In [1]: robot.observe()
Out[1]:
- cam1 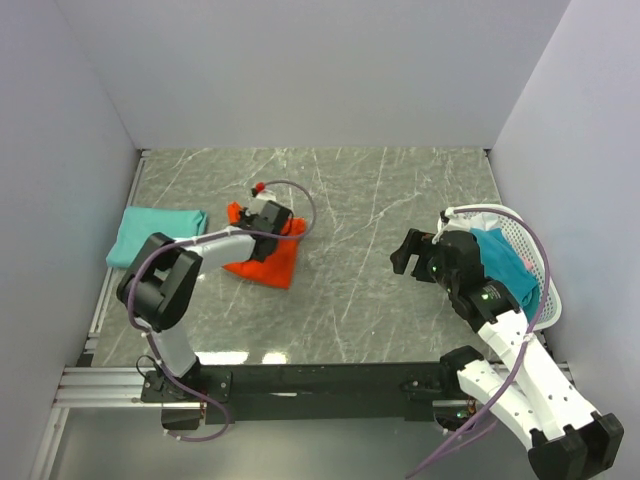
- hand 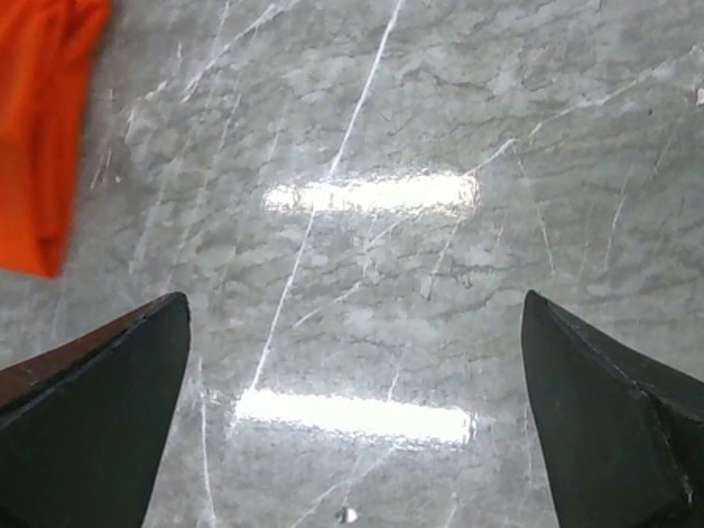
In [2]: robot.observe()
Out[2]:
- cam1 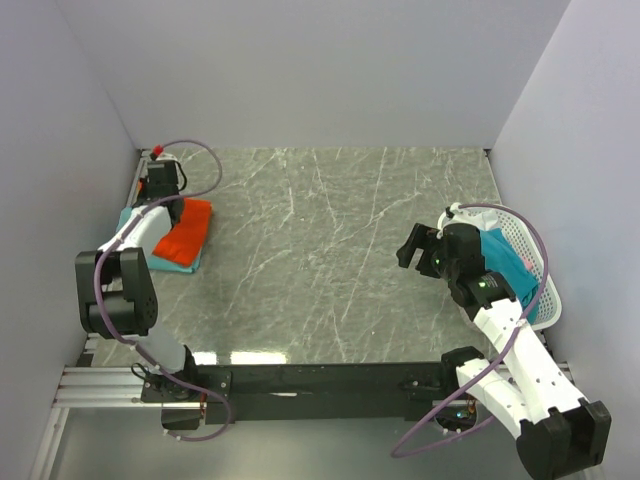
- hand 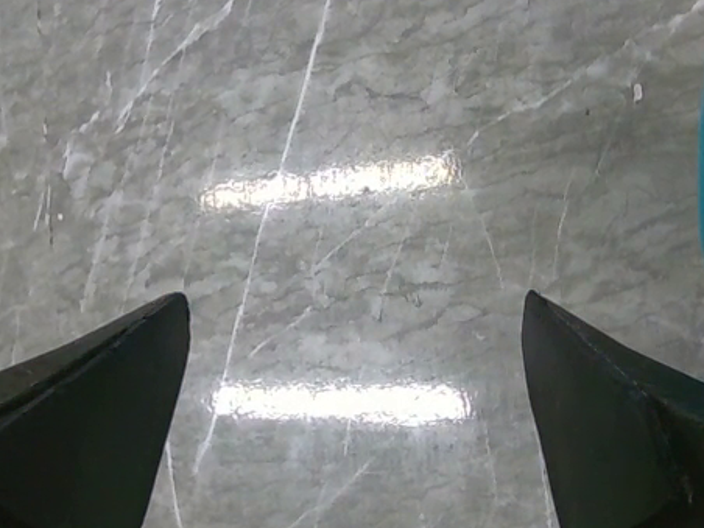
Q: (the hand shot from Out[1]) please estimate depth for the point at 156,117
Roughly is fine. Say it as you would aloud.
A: thirty-eight centimetres
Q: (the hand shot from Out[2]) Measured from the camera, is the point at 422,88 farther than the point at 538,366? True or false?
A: true
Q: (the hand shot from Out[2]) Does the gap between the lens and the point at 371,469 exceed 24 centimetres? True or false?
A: true
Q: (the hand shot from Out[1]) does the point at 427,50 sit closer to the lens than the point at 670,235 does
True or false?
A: false
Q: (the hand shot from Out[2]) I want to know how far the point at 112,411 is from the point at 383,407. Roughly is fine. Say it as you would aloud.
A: twenty-one centimetres
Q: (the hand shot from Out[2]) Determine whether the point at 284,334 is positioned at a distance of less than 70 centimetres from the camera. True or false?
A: true
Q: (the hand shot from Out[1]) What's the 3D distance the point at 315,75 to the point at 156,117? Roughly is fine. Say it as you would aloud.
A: eleven centimetres
